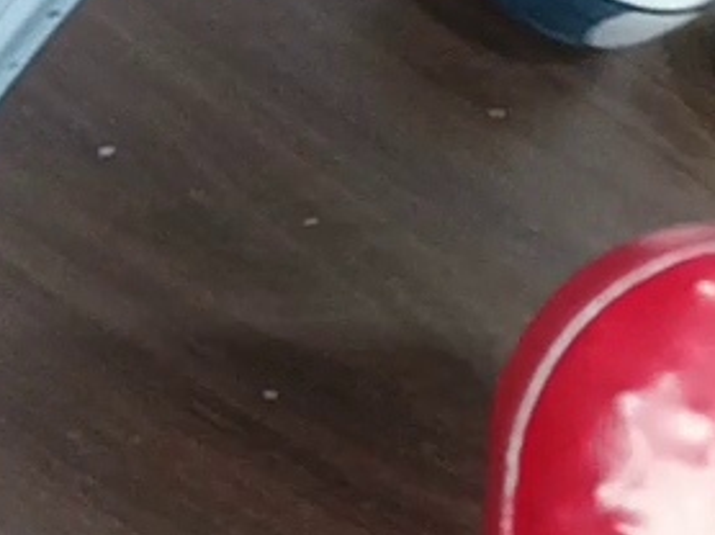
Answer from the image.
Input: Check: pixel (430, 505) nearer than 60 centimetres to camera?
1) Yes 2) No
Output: 1)
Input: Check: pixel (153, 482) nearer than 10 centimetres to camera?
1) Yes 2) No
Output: 2)
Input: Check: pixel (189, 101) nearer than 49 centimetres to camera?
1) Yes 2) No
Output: 1)
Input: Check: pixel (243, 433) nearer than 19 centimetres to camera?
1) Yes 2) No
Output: 2)
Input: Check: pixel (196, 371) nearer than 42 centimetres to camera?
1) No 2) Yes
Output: 2)
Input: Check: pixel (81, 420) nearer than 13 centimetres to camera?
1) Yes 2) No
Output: 2)
